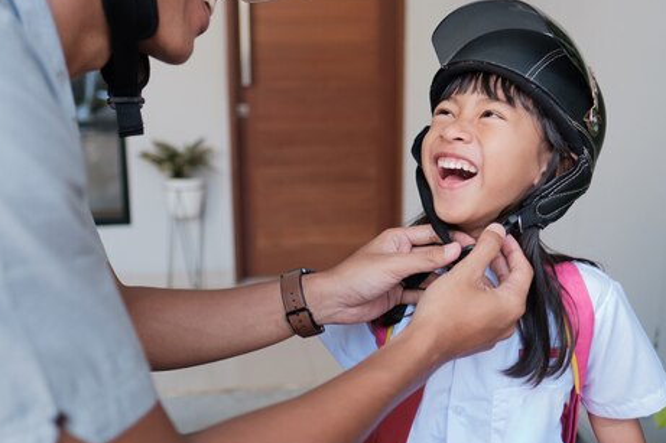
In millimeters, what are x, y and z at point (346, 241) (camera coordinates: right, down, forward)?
(87, 137, 4496)

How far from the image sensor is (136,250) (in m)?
4.17

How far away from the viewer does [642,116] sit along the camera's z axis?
223 cm

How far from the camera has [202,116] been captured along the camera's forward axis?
13.3ft

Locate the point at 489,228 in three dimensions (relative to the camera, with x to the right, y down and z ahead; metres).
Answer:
(0.26, 0.01, 1.09)

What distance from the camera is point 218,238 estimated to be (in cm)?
422

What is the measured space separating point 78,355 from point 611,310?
1.00 m

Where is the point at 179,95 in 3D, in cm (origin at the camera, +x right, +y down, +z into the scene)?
(-94, -77, 399)

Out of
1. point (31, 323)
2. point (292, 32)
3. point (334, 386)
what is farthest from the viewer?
point (292, 32)

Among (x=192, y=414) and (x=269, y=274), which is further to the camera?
(x=269, y=274)

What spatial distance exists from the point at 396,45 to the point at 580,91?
10.1 feet

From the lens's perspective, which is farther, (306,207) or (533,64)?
(306,207)

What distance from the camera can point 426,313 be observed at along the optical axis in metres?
0.89

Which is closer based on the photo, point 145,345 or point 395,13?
point 145,345

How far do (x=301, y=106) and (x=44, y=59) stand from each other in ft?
11.9

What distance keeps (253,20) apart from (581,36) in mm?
2107

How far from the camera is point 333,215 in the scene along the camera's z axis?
4.43 metres

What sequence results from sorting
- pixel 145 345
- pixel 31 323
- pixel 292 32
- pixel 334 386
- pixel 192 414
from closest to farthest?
pixel 31 323, pixel 334 386, pixel 145 345, pixel 192 414, pixel 292 32

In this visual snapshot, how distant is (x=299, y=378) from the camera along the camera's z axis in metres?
3.24

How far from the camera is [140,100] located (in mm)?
988

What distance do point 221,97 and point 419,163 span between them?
292cm

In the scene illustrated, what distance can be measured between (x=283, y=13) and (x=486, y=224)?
122 inches

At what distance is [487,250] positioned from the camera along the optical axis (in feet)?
3.33
